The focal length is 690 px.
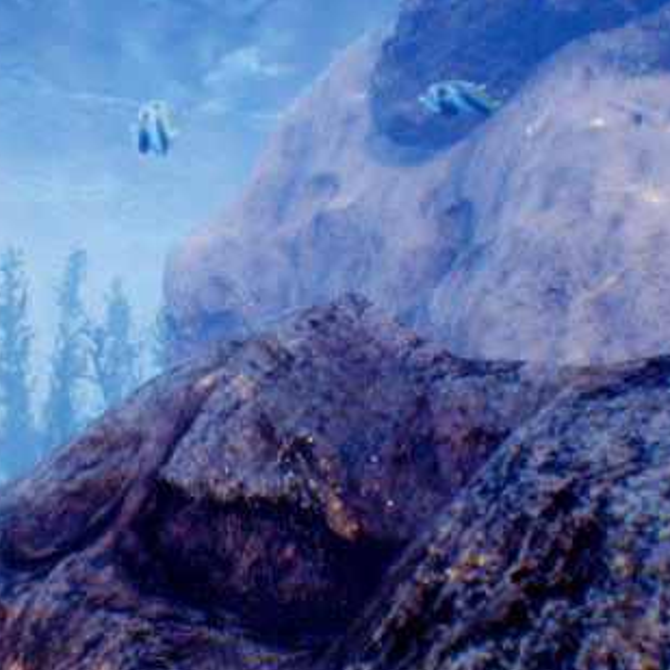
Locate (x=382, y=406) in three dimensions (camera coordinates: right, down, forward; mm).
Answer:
(199, 325, 3305)

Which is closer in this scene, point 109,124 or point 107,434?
point 107,434

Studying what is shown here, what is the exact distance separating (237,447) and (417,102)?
7952 millimetres

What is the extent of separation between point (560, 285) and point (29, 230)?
129ft

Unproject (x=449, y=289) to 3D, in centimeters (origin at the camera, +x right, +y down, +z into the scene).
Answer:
(129, -55, 837)

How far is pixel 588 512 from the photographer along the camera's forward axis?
1.63 meters

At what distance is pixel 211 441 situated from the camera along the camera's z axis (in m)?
2.92

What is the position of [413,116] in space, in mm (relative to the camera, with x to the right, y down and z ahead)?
(1037, -3100, 9868)

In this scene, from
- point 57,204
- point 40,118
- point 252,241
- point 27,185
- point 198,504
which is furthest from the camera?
point 57,204

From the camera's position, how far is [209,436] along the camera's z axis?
2.93 metres

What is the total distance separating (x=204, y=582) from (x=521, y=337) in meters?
4.92

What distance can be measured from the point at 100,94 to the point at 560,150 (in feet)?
50.3

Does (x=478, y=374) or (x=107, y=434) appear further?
(x=107, y=434)

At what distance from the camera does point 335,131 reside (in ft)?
39.3

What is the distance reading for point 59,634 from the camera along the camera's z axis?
7.61 ft

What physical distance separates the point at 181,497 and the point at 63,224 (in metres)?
39.6

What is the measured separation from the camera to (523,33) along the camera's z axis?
8.79 metres

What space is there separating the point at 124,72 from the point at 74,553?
17615 millimetres

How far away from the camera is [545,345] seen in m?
6.80

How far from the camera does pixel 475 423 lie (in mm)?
2934

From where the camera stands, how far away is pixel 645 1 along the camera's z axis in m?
8.04

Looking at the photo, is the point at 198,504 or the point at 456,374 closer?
the point at 198,504

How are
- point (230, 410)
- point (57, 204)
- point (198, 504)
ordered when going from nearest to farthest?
point (198, 504) < point (230, 410) < point (57, 204)
